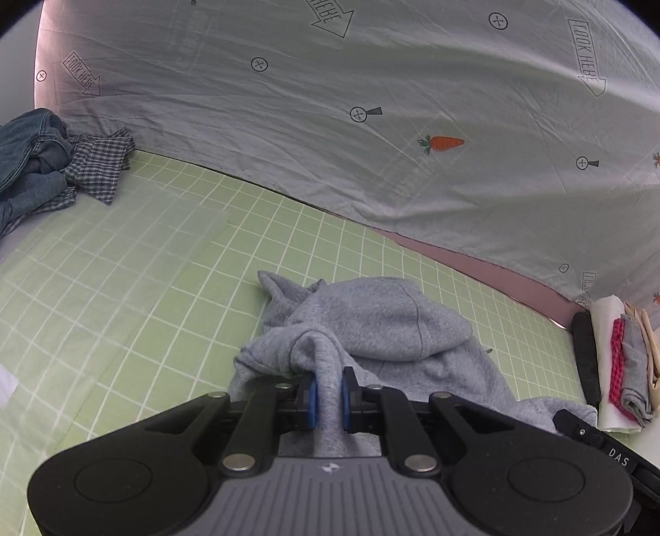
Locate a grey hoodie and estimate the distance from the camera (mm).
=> (371, 330), 286 millimeters
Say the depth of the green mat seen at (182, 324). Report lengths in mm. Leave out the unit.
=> 296
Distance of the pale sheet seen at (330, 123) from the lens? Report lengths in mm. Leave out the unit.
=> 443
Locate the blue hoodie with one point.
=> blue hoodie not found
